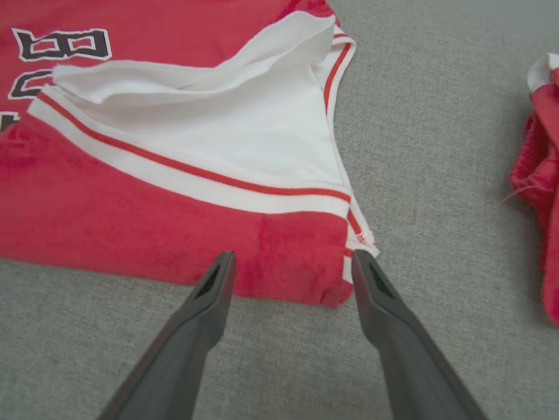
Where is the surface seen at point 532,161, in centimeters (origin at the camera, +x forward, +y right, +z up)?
(13.9, 12.6, 2.5)

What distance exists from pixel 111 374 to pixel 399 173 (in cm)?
16.3

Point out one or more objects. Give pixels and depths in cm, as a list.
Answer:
- white sleeve (242, 128): 14.8 cm

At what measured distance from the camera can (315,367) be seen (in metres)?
0.114

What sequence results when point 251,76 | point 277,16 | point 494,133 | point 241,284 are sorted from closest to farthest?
point 241,284
point 251,76
point 494,133
point 277,16

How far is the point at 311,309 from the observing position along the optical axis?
0.403 feet

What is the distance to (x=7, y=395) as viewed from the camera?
11.0cm

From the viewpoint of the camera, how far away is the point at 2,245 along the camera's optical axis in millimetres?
132

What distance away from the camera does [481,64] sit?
19.7 centimetres

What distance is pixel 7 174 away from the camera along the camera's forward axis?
14.3 centimetres

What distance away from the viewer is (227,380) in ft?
0.368

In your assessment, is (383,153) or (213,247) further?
(383,153)

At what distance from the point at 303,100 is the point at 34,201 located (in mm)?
141

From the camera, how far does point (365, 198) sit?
0.146 metres

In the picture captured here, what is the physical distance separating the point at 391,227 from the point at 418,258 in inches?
0.75

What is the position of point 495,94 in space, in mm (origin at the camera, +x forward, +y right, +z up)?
(182, 138, 74)

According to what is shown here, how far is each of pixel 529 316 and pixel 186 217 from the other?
0.536 ft

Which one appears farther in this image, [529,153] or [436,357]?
[529,153]
